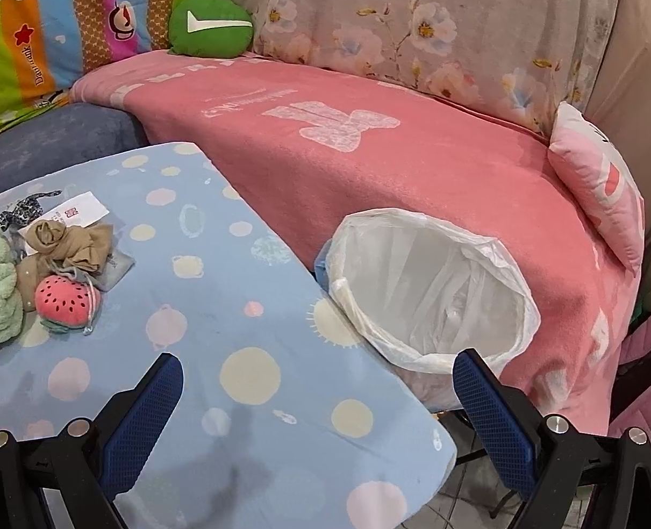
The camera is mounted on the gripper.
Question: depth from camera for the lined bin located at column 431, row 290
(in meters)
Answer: roughly 0.499m

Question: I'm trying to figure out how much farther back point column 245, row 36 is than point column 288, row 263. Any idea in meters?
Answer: roughly 0.715m

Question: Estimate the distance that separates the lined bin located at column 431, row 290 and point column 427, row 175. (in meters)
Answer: roughly 0.186m

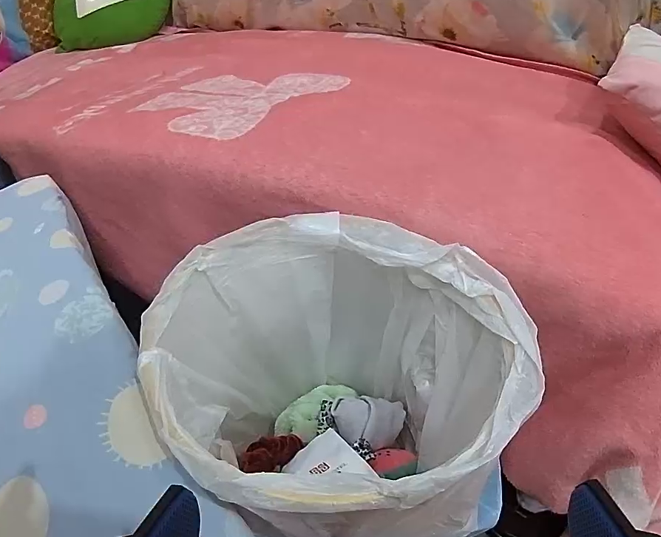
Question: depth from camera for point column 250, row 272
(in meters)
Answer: roughly 0.372m

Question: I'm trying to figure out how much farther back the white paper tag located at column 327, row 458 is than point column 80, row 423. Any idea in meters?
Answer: roughly 0.117m

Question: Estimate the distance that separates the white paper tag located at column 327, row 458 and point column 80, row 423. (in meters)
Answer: roughly 0.206m

